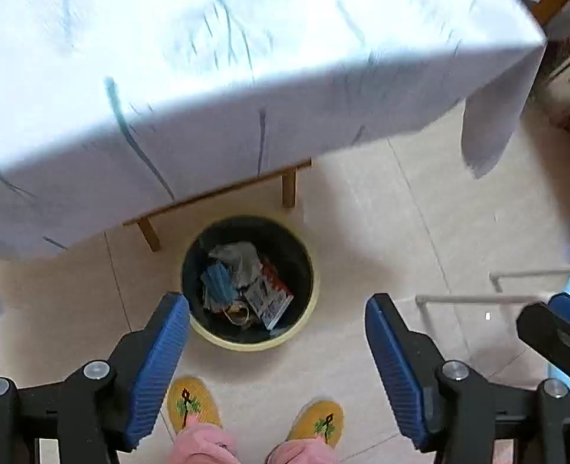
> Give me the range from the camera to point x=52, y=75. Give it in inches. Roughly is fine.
~7 in
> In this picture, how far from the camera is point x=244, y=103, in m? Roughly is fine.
~0.20 m
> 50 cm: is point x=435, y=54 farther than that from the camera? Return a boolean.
false
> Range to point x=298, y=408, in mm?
~772 mm
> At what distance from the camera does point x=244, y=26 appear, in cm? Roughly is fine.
~20 cm
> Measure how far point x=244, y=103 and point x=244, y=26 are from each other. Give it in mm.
~55 mm
